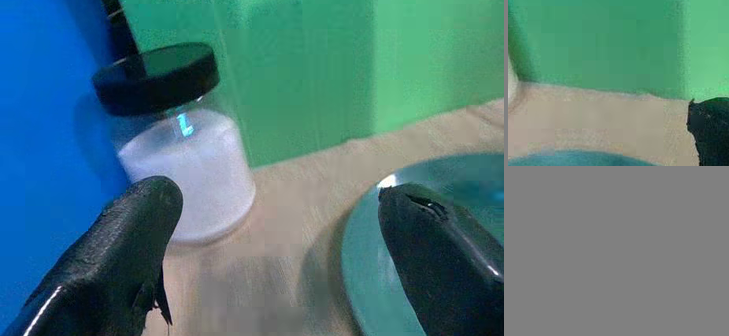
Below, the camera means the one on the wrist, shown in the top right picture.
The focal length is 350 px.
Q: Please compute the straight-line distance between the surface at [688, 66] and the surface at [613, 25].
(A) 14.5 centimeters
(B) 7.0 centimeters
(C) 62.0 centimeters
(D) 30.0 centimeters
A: (B) 7.0 centimeters
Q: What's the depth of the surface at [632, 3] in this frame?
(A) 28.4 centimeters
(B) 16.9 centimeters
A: (A) 28.4 centimeters
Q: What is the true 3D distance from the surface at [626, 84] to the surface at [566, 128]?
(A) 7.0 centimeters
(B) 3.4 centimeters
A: (A) 7.0 centimeters
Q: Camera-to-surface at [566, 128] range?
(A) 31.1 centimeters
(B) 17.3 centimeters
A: (A) 31.1 centimeters
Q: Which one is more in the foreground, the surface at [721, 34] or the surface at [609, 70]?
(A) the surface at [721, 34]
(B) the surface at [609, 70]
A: (A) the surface at [721, 34]
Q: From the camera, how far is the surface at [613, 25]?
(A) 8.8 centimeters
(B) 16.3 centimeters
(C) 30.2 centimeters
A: (C) 30.2 centimeters
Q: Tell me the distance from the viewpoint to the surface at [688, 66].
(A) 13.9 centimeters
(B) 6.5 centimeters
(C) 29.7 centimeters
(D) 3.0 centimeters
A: (C) 29.7 centimeters
